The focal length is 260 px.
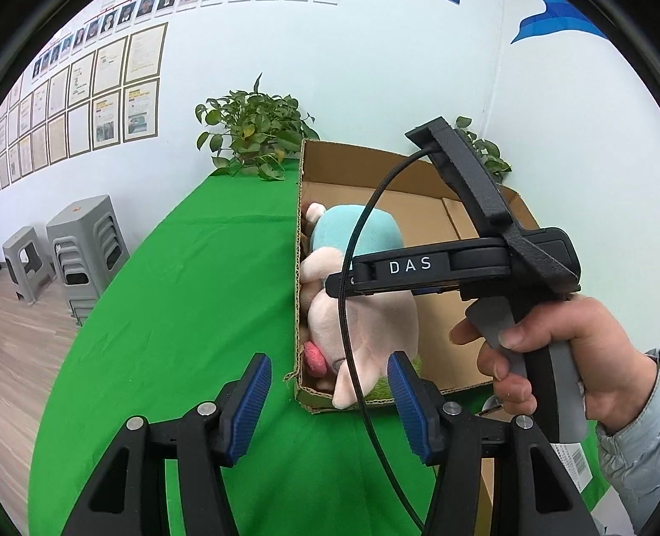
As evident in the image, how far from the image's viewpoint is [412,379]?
0.304ft

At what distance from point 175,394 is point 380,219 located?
266 millimetres

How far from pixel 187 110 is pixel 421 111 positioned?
1.07 metres

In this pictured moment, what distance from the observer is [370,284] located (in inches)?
5.81

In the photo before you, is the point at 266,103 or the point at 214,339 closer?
the point at 214,339

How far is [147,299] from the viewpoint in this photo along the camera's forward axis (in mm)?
295

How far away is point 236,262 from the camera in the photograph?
0.39 metres

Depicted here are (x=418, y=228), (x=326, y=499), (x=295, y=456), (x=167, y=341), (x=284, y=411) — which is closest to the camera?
(x=326, y=499)

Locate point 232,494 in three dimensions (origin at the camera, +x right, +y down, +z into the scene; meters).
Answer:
(-0.078, 0.178, 0.137)

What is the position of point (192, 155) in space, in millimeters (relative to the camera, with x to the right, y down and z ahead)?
(-659, -559, 1049)

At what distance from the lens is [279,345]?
0.28 meters

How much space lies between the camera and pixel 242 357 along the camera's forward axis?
0.25 m

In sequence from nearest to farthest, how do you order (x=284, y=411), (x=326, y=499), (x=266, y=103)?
(x=326, y=499), (x=284, y=411), (x=266, y=103)

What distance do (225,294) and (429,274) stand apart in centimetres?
27.9

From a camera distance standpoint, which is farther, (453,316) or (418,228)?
(418,228)

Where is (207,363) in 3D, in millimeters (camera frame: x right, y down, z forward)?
(-129, 98, 238)

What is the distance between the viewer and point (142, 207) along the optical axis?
3.794 feet

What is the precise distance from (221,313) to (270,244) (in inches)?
6.96

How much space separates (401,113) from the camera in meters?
1.01

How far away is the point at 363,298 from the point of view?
191 millimetres

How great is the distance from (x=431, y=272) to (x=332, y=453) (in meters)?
0.17

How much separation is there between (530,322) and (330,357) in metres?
0.15

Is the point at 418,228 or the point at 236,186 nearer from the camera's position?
the point at 418,228
